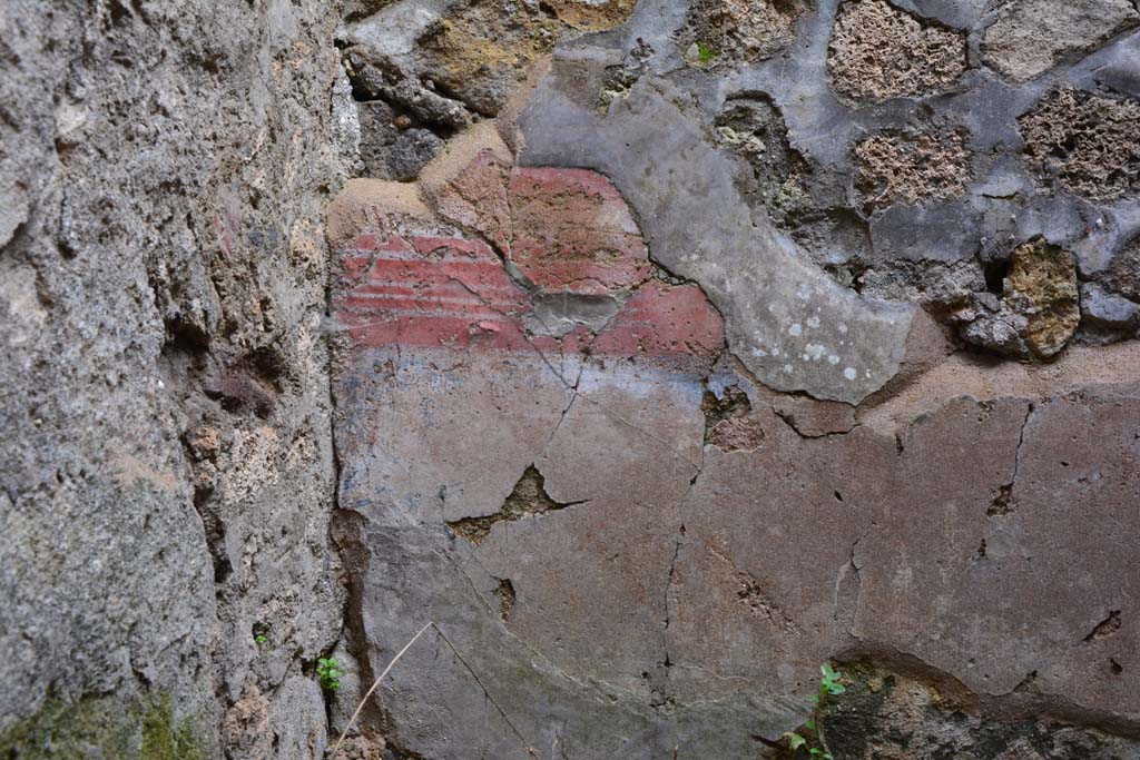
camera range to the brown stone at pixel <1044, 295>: 115 centimeters
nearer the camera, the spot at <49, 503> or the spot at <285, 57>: The spot at <49, 503>
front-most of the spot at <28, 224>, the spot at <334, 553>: The spot at <28, 224>
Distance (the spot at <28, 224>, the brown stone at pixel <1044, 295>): 79 centimeters
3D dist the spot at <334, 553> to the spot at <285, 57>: 41 centimeters
